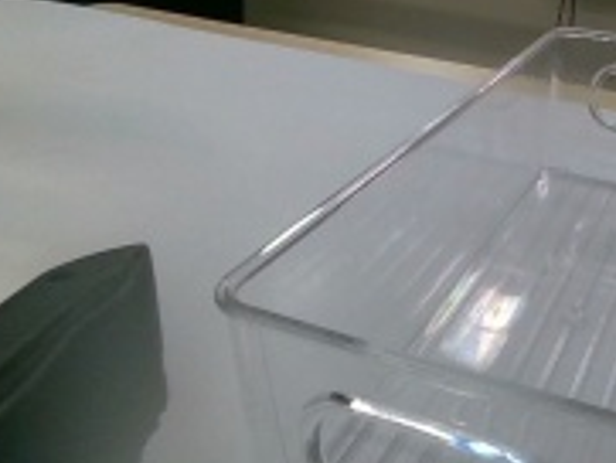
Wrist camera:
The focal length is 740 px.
**What depth would a depth sensor at the camera report for the point at (250, 192)? Reply in plain English.**
Relative to the camera, the point at (250, 192) sits at a depth of 35.7 cm.

**How far back from the lens is the point at (62, 114)? Reply in plain English.**
The camera is separated from the point at (62, 114) by 45.5 cm.

**distance from the point at (423, 28) to the point at (256, 137)? Reply in plain English.**
The point at (423, 28) and the point at (256, 137) sit about 133.4 cm from each other.

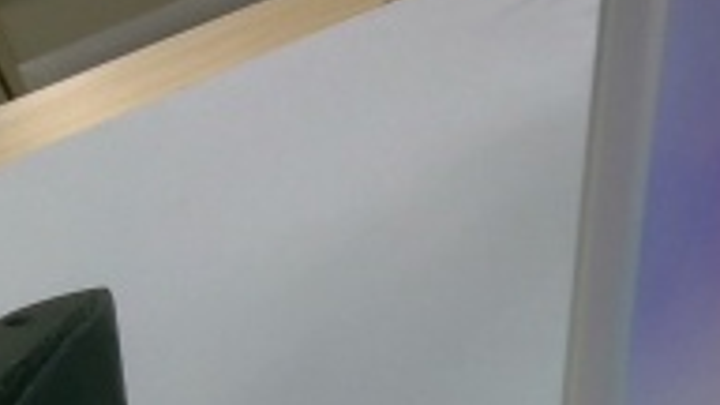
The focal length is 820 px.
**What depth would a depth sensor at the camera report for the point at (151, 241)? Reply in plain English.**
Relative to the camera, the point at (151, 241) sits at a depth of 29.7 cm.

**How far back from the lens is the point at (50, 1)? Reply in plain English.**
The camera is separated from the point at (50, 1) by 145.2 cm.

**distance from the point at (50, 219) to the point at (163, 148)? Reply in plain English.**
The point at (50, 219) and the point at (163, 148) sit about 5.5 cm from each other.

